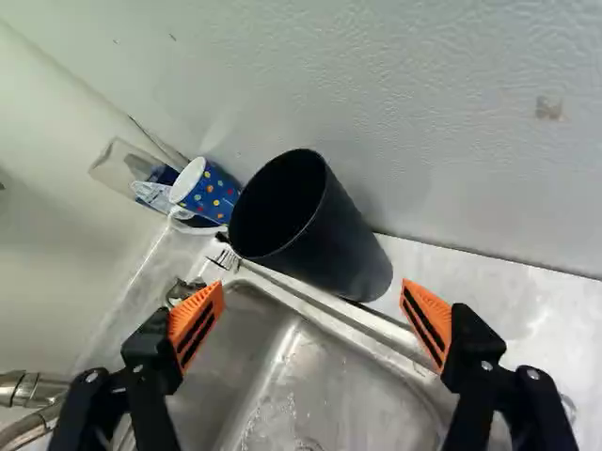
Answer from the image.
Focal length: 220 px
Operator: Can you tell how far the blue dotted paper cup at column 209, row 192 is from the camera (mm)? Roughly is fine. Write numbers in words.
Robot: Three hundred fifty-two millimetres.
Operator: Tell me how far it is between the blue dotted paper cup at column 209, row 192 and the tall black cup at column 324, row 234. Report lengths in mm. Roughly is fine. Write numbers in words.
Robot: Two hundred seventy-eight millimetres.
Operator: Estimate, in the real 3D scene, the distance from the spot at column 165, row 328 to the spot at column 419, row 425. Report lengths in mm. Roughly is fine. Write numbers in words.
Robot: Four hundred four millimetres.
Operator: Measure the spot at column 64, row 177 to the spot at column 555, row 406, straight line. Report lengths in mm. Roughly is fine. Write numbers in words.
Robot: Five hundred ninety-five millimetres.
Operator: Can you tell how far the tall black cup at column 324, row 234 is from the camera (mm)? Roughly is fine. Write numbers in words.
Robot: One hundred thirty-nine millimetres.
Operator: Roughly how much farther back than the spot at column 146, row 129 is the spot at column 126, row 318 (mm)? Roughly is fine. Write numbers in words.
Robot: Sixty millimetres.
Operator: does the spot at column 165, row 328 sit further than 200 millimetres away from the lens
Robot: No.
